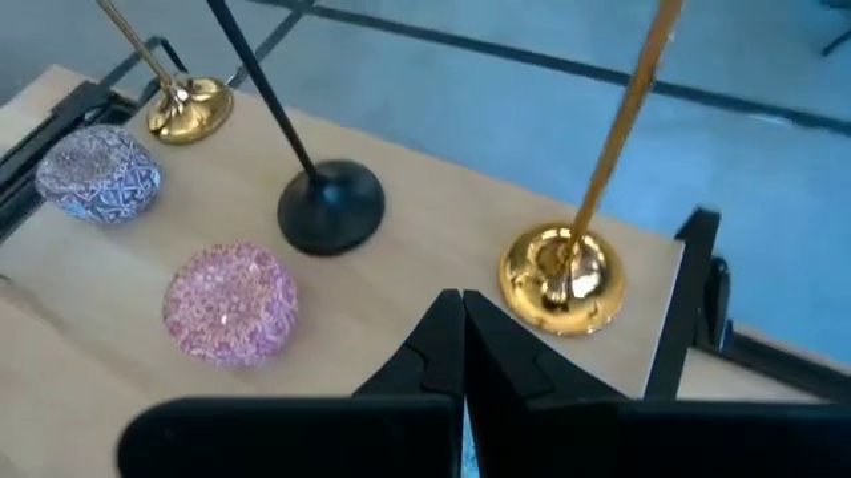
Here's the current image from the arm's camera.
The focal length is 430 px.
Is the blue patterned tin at (99, 171) slimmer than 40 mm? Yes or no? No.
hey, quick one: which side does the gold candlestick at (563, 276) need to scoot toward to be centred horizontally in the picture? left
Measured against the gold candlestick, does the blue patterned tin at (99, 171) sit left or right in the frame? left
For reaching the blue patterned tin at (99, 171), does the gold candlestick go up or down in the picture? up
